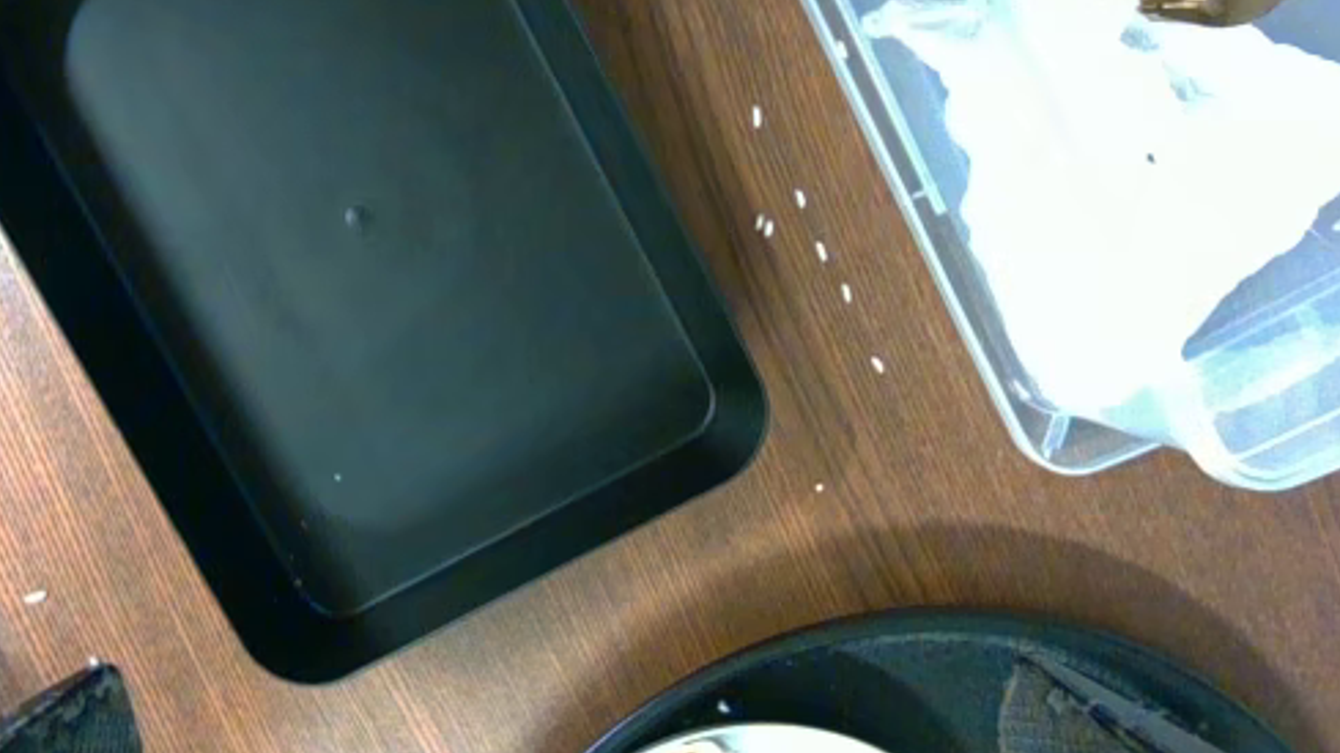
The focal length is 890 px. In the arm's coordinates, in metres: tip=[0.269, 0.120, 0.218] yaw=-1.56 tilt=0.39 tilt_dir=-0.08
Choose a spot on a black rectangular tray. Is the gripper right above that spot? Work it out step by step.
Black rectangular tray: pixel (272, 97)
Spot straight below the gripper: (547, 448)
Offset right in the picture ≈ -0.097 m
Offset up in the picture ≈ 0.122 m
Picture right, in the arm's axes = (cos(yaw), sin(yaw)) = (cos(-1.56), sin(-1.56)) = (0.011, -1.000)
Picture up, in the arm's axes = (-sin(yaw), cos(yaw)) = (1.000, 0.011)
Move = offset right × picture right + offset up × picture up = -0.097 × (0.011, -1.000) + 0.122 × (1.000, 0.011) = (0.121, 0.098) m
Goal = tip + move = (0.269, 0.120) + (0.121, 0.098) = (0.390, 0.218) m
Length of the move = √(0.121² + 0.098²) = 0.156 m
Lined up (within 0.02 m)? 0.156 ≥ 0.02, so no
